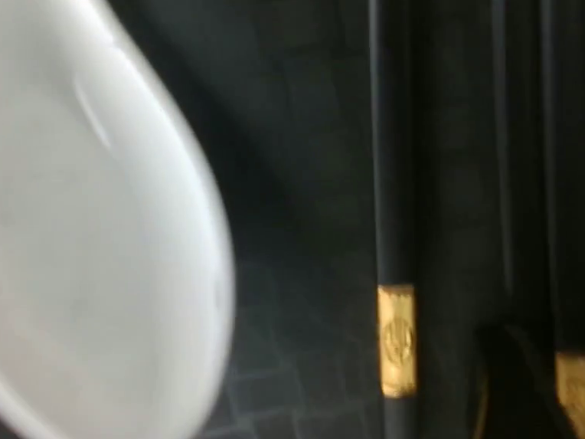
depth from camera for the spot at 433,333
In inches, please.
approx. 4.7 inches
What's the distance from my viewpoint to the spot at 189,298? In inches, please.
approx. 4.0 inches
Identify whichever of the spot at 370,409 and the spot at 105,353 lies farther from the camera.
the spot at 370,409
